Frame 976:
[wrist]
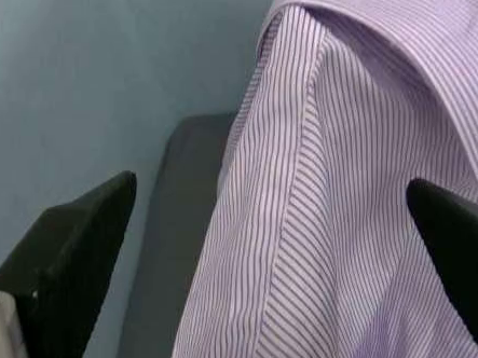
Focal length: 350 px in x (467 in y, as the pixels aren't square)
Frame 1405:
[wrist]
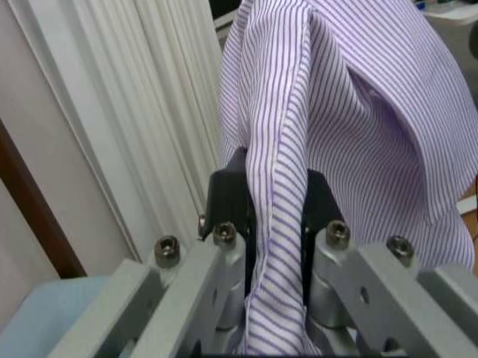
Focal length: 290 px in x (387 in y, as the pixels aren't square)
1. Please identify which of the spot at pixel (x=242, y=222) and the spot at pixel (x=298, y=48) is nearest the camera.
The spot at pixel (x=242, y=222).
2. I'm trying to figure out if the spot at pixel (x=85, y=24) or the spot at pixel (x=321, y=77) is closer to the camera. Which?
The spot at pixel (x=321, y=77).
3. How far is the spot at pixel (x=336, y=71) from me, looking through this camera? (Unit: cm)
14.1 centimetres.
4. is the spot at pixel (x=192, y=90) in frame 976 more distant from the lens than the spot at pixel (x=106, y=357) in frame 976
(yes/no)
Yes.
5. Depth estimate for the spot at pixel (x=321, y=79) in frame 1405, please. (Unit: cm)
14.4 centimetres.
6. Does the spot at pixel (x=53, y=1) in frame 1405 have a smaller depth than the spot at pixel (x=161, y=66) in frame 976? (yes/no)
No.
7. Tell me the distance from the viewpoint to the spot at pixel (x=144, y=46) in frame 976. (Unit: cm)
66.2 centimetres.
